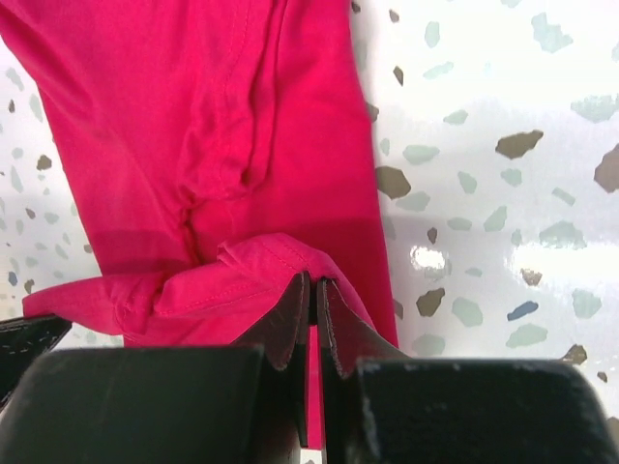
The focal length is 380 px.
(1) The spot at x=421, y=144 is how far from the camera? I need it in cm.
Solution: 19.1 centimetres.
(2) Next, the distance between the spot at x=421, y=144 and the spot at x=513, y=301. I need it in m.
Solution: 0.094 metres.
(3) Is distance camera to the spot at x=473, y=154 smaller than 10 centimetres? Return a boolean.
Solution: False
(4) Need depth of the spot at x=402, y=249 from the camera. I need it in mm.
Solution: 210 millimetres.
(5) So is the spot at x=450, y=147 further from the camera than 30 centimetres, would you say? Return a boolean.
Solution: False
